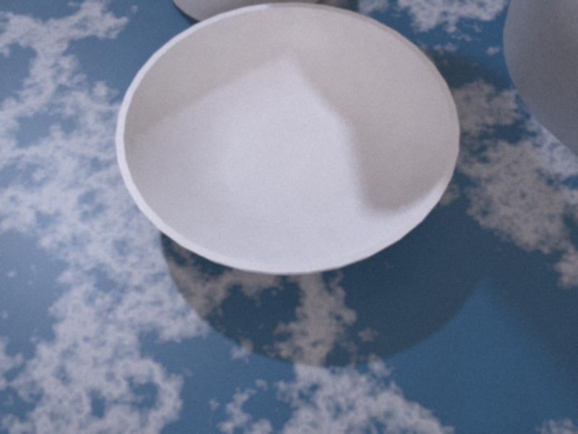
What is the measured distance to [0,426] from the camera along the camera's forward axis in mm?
267

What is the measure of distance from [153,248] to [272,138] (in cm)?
7.1

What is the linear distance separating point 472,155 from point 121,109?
15.0 centimetres

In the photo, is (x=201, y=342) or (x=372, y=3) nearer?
(x=201, y=342)

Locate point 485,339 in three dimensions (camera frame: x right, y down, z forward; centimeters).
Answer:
(7.4, 4.6, 28.2)

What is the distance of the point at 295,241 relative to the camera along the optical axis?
299 mm

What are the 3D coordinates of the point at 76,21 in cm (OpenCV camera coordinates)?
(-10.6, -9.8, 37.6)

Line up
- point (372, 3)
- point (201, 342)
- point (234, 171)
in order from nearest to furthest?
point (201, 342)
point (234, 171)
point (372, 3)

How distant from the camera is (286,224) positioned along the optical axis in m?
0.305

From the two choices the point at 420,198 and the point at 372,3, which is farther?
the point at 372,3

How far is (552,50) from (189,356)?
0.623 feet

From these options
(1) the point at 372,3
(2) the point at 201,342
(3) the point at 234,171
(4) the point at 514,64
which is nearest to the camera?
(2) the point at 201,342

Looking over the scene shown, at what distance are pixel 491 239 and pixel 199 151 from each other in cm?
12.8

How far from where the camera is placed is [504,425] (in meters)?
0.264

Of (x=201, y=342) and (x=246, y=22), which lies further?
(x=246, y=22)

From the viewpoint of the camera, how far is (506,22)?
0.357 meters

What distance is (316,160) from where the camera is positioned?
0.322 m

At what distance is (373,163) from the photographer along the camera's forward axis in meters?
0.320

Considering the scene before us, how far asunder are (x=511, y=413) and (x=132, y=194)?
0.158 m

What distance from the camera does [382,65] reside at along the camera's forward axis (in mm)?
328

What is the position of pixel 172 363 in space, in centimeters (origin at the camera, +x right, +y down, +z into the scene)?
(-4.3, 5.4, 27.9)

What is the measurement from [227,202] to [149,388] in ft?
0.268

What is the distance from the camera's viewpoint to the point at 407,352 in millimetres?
279
